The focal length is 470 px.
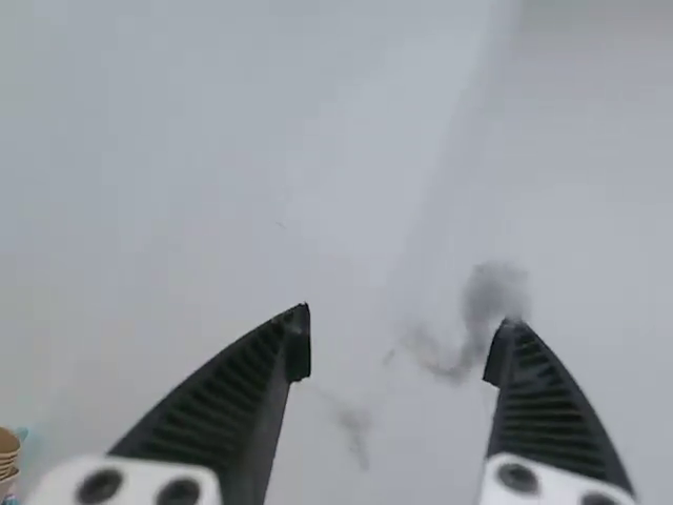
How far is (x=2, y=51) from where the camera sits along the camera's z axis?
38.0 centimetres

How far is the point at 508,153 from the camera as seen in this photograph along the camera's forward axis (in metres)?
0.316

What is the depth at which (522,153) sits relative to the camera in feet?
1.028

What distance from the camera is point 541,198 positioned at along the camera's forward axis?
0.302m

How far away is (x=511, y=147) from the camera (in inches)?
12.44

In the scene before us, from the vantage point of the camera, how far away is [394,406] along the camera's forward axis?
0.981 ft

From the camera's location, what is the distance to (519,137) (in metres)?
0.316

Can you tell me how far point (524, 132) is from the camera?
31.6cm
